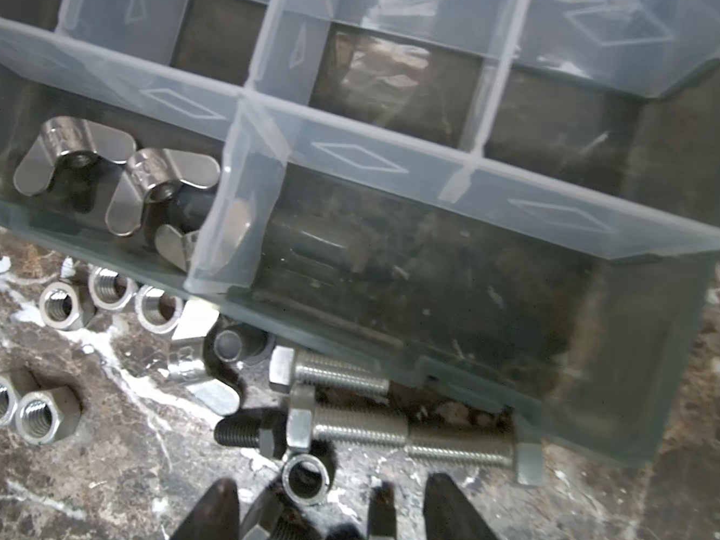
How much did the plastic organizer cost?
I can't tell its price from the photo.
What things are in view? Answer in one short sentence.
There is a clear plastic compartment box, wing nuts, hex nuts and bolts on a mottled surface, with dark gripper fingers at the bottom edge.
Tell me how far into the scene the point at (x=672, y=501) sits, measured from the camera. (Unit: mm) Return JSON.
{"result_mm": 155}
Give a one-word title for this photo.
Hardware
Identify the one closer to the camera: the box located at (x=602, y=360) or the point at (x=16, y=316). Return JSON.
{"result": "box located at (x=602, y=360)"}
